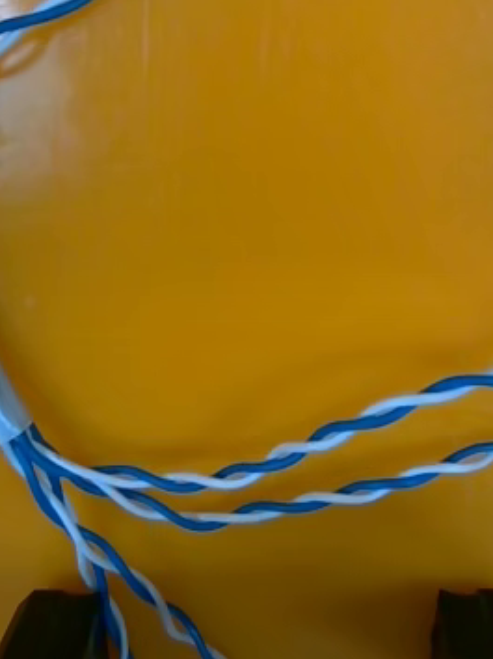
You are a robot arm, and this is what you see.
Need depth of pixel (80, 60) from the camera.
A: 8.0 cm
B: 1.5 cm
C: 4.6 cm
D: 2.6 cm
A: 8.0 cm
Let me know the depth of pixel (293, 583).
A: 5.7 cm
B: 10.4 cm
B: 10.4 cm
What's the depth of pixel (350, 585) in this frame?
A: 6.0 cm
B: 10.4 cm
B: 10.4 cm
